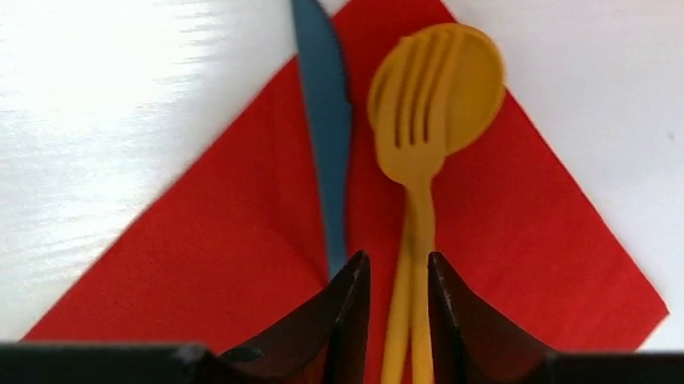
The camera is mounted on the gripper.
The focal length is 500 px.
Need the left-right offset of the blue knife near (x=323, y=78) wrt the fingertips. left by 2.1 cm
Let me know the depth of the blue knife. 14.3 cm
